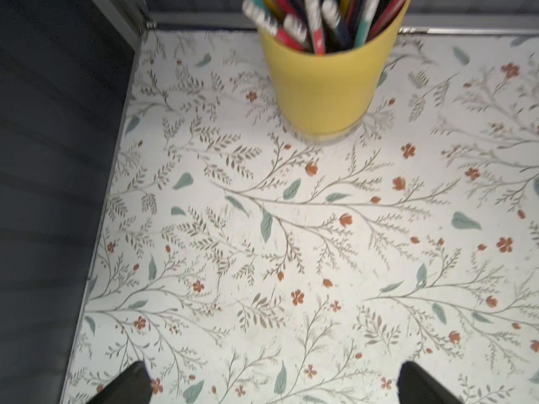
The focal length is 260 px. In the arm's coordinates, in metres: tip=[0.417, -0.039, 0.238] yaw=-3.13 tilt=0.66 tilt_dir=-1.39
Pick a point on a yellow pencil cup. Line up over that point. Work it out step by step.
Yellow pencil cup: at (323, 87)
Spot straight below the gripper: (297, 306)
Offset right in the picture ≈ 0.030 m
Offset up in the picture ≈ 0.170 m
Picture right, in the arm's axes = (cos(yaw), sin(yaw)) = (cos(-3.13), sin(-3.13)) = (-1.000, -0.012)
Picture up, in the arm's axes = (-sin(yaw), cos(yaw)) = (0.012, -1.000)
Move = offset right × picture right + offset up × picture up = 0.030 × (-1.000, -0.012) + 0.170 × (0.012, -1.000) = (-0.028, -0.170) m
Target = tip + move = (0.417, -0.039) + (-0.028, -0.170) = (0.389, -0.209) m
Length of the move = √((-0.028)² + (-0.170)²) = 0.172 m
Already lined up (within 0.02 m)? 0.172 ≥ 0.02, so no
